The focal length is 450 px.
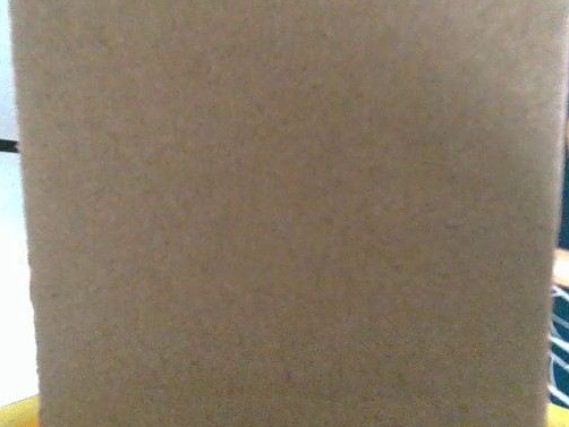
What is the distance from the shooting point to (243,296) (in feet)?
0.172

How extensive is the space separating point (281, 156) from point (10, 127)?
0.130 meters

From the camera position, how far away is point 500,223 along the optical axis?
5.3 centimetres

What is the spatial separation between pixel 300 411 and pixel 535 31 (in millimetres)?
51

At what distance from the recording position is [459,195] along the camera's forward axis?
0.052 m

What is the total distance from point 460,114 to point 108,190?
0.041m

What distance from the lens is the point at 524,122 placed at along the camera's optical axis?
0.170ft

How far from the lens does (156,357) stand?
53 mm

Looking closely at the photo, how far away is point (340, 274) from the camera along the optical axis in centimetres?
5.3

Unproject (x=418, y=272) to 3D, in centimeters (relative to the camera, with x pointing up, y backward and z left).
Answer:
(-0.7, -5.3, -1.6)

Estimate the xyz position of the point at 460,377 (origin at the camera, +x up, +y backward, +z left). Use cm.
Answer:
(-2.0, -5.4, -2.1)

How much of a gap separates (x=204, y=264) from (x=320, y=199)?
1.5 centimetres

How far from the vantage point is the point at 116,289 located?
0.051m

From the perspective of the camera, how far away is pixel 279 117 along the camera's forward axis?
0.168 feet

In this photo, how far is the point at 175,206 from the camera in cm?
5.1

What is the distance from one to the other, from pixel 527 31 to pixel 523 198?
0.061 feet

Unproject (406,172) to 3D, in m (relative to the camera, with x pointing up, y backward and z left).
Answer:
(0.005, -0.052, -0.014)
